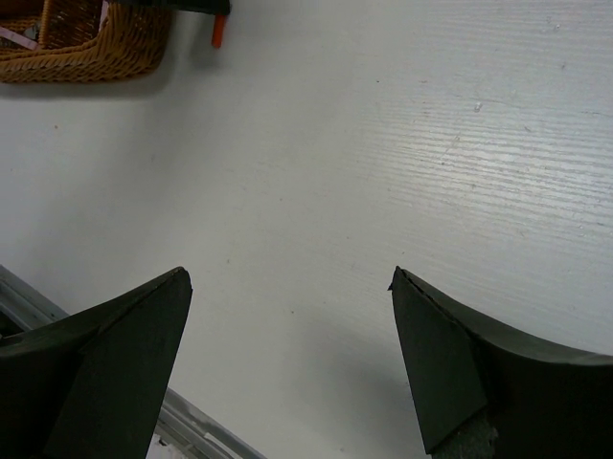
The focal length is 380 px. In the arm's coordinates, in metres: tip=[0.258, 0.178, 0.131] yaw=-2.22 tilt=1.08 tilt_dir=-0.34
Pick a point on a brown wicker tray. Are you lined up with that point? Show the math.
Brown wicker tray: at (78, 54)
Where the gripper would land if lowered vertically: (385, 277)
Gap right in the picture ≈ -0.262 m
Gap up in the picture ≈ 0.202 m
Picture right, in the arm's axes = (cos(yaw), sin(yaw)) = (cos(-2.22), sin(-2.22)) = (-0.605, -0.797)
Picture up, in the arm's axes = (-sin(yaw), cos(yaw)) = (0.797, -0.605)
Move = gap right · picture right + gap up · picture up = -0.262 · (-0.605, -0.797) + 0.202 · (0.797, -0.605) = (0.320, 0.087) m
New position = tip + move = (0.258, 0.178) + (0.320, 0.087) = (0.578, 0.265) m
Distance to move = √(0.320² + 0.087²) = 0.332 m
Lined up (within 0.02 m)? 0.332 ≥ 0.02, so no
